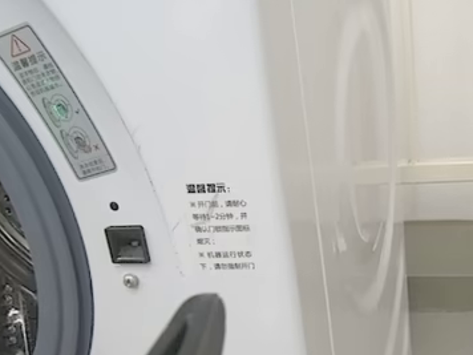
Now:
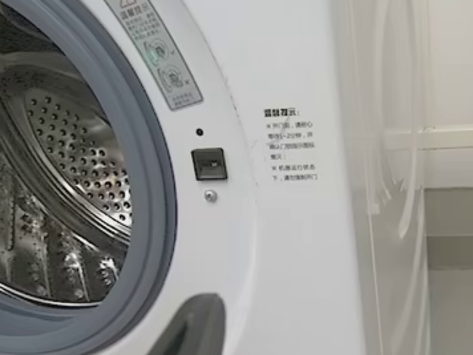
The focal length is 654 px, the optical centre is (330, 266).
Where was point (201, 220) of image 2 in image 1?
[120, 309]
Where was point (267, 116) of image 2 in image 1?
[191, 192]
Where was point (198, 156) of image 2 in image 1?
[114, 234]
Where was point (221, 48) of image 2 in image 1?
[132, 109]
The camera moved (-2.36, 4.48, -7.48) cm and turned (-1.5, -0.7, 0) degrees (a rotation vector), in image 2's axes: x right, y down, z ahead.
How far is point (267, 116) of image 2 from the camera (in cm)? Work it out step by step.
Match in image 1: (191, 192)
Lens distortion: small
Corrected for the turn = (191, 192) rotated by (1.5, 0.7, 0) degrees = (199, 175)
Parallax in x = 199 - 267 = -68 px
Pixels from centre = 199 - 330 = -131 px
Depth = (focal length * move right - pixels from centre * move ahead) / parallax = (654 * (-2.36) - (-131) * (-7.48)) / (-68) = (-1543.44 - 979.88) / (-68) = -2523.32 / (-68) = 37.1 cm
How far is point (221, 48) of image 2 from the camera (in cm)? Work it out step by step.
Match in image 1: (132, 109)
Lens distortion: small
Corrected for the turn = (132, 109) rotated by (1.5, 0.7, 0) degrees = (139, 91)
Parallax in x = 139 - 221 = -82 px
Pixels from centre = 139 - 330 = -191 px
Depth = (focal length * move right - pixels from centre * move ahead) / parallax = (654 * (-2.36) - (-191) * (-7.48)) / (-82) = (-1543.44 - 1428.68) / (-82) = -2972.12 / (-82) = 36.2 cm
